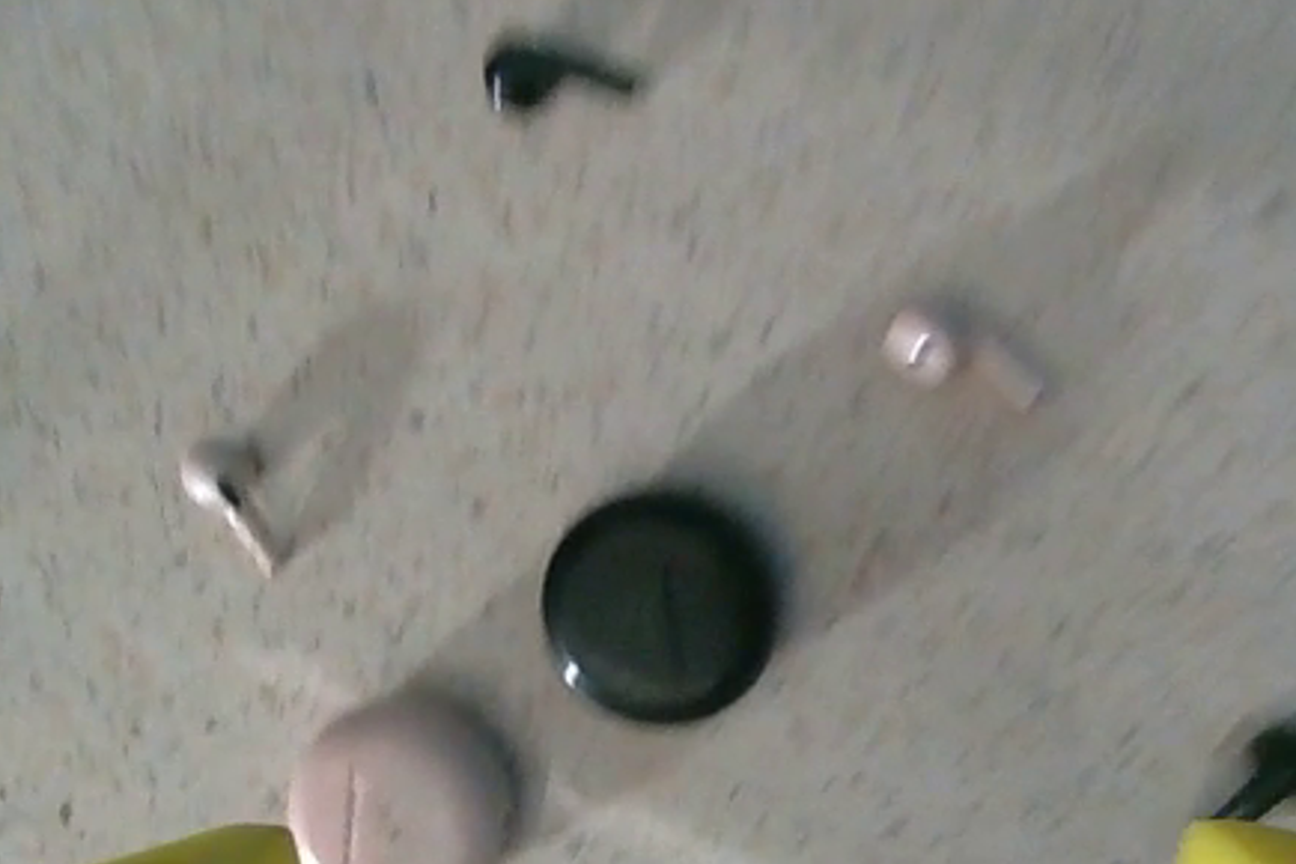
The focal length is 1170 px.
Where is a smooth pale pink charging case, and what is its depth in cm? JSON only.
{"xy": [403, 799], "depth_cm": 24.3}
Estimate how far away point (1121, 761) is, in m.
0.232
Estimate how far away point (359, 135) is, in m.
0.259
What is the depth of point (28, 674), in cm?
28.6
